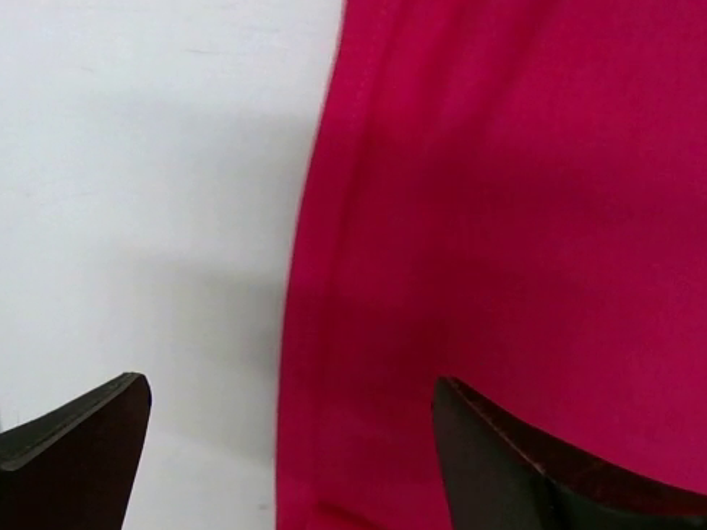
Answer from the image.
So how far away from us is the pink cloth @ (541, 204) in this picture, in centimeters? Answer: ~16.6 centimeters
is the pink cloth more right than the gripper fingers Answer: Yes
